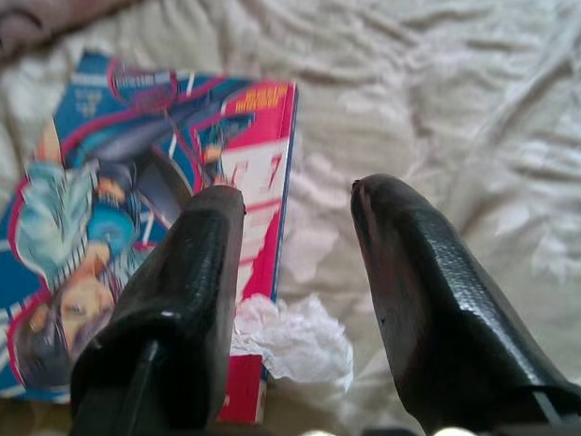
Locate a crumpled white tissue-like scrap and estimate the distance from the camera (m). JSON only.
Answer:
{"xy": [294, 340], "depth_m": 0.178}

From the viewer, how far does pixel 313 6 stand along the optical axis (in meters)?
0.324

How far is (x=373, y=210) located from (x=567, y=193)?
22.7cm

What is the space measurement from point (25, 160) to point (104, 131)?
49 millimetres

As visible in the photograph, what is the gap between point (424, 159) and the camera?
25.2 cm

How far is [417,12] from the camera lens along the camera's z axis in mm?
331

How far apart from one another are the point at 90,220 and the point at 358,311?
0.150 m

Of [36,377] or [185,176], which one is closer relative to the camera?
[36,377]

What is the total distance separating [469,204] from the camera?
0.236 meters

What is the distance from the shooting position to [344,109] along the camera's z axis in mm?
269

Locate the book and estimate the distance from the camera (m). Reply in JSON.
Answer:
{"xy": [131, 208], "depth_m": 0.208}

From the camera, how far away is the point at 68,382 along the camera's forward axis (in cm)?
16.6

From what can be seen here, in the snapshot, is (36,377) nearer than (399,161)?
Yes

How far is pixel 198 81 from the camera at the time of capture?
0.259 metres

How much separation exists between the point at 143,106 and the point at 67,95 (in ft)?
0.161

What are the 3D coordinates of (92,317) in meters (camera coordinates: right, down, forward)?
(-0.094, 0.047, 0.179)

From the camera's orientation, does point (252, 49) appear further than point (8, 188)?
Yes

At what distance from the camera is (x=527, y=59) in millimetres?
307

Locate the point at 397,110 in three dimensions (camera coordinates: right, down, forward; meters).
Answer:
(0.078, -0.078, 0.274)
